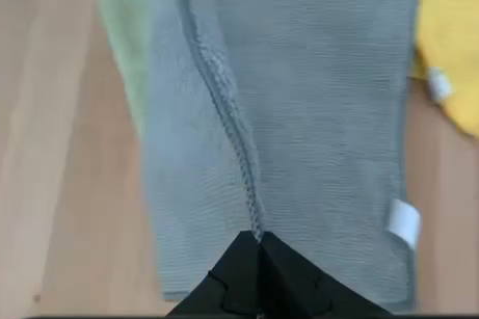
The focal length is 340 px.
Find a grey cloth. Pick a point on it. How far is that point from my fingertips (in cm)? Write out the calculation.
Where the fingertips would meet: pixel (257, 248), depth ≈ 11.0 cm
Grey cloth: pixel (300, 61), depth ≈ 23.1 cm
Forward = object depth - fingertip depth = 23.1 - 11.0 = 12.1 cm
Right of the fingertips ≈ 4.1 cm
Down from the fingertips ≈ -10.7 cm
Total distance = sqrt(forward^2 + right^2 + down^2) = sqrt(12.1^2 + 4.1^2 + (-10.7)^2) = 16.7 cm
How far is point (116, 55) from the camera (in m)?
0.251
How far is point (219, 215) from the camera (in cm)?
21.8
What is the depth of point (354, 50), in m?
0.227
